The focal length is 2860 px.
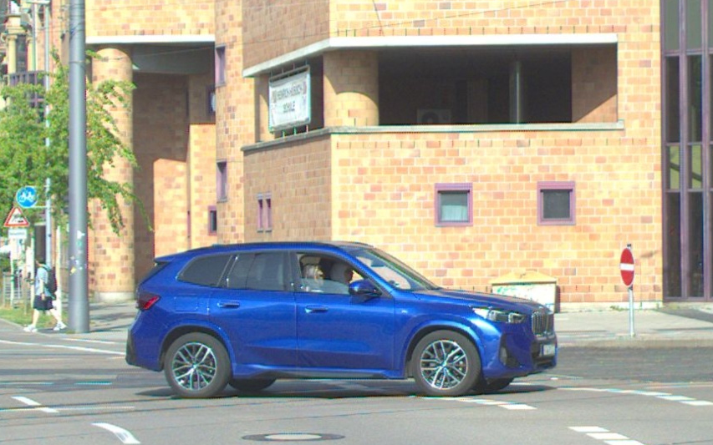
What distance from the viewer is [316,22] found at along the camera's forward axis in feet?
238

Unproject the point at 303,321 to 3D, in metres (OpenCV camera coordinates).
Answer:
(-0.55, 1.02, 29.54)

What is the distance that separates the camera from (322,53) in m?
71.0

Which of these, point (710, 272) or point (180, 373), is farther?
point (710, 272)

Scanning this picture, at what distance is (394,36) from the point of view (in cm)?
6728

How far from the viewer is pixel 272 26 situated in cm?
7907

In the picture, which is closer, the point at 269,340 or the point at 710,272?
the point at 269,340

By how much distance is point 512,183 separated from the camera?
2638 inches

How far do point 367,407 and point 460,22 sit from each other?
41.2 metres

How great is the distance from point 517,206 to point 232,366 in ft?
123

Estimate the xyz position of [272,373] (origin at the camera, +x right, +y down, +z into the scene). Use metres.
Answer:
(-0.86, 1.55, 29.54)

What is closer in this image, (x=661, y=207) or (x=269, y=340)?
(x=269, y=340)

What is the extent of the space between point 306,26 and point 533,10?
857cm

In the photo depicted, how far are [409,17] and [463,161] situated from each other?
141 inches

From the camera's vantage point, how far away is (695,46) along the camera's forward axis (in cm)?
6730

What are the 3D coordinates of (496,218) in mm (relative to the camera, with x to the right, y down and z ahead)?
(3266, -98, 67095)

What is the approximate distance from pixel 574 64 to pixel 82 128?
1316 cm

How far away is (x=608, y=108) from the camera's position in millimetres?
69106

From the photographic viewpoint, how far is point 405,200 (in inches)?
2648

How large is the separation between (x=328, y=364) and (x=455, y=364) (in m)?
1.39

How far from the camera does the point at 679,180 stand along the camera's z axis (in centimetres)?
6665
